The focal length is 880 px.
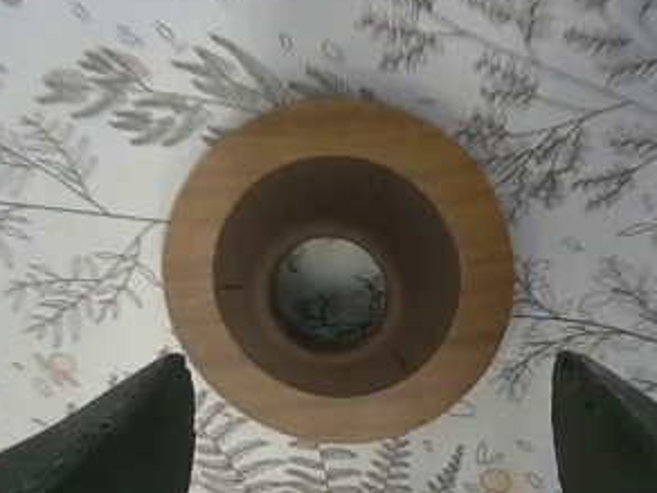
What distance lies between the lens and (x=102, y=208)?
26.6cm

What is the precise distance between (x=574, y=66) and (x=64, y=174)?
15.0 cm

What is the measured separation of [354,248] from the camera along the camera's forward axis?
259mm

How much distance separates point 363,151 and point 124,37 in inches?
3.02

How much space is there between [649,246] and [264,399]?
0.392 feet

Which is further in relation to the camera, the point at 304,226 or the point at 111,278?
the point at 111,278

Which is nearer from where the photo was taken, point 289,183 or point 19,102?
point 289,183

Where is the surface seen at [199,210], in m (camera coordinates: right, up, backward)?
(-0.036, 0.010, -0.249)

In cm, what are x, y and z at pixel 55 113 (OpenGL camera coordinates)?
(-7.9, 3.9, -26.2)

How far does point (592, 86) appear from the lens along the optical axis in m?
0.24

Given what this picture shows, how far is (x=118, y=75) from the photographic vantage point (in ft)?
0.84

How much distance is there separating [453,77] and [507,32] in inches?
0.74

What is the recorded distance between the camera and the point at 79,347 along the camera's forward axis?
0.910ft

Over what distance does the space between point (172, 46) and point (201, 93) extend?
0.050 ft

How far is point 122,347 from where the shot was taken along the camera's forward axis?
27.6 centimetres

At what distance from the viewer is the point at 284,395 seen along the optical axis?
0.845ft

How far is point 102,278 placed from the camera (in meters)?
0.27

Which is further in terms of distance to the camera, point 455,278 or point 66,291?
point 66,291

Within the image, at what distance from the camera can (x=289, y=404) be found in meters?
0.26

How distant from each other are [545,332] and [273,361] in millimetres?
80

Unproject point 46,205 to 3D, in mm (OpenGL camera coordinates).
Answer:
(-84, 12, -268)
